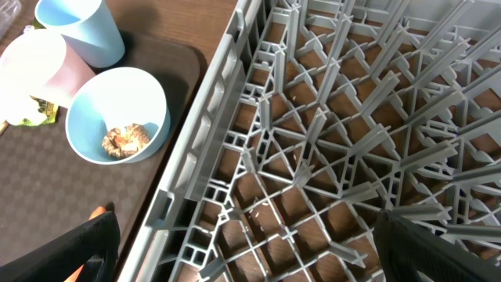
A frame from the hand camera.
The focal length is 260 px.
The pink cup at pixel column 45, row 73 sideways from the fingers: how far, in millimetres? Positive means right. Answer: -223
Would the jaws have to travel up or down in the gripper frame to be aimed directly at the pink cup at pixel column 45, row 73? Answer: up
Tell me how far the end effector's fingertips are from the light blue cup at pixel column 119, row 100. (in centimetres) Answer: 29.8
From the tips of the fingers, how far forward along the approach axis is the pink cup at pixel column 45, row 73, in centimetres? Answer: 20.8
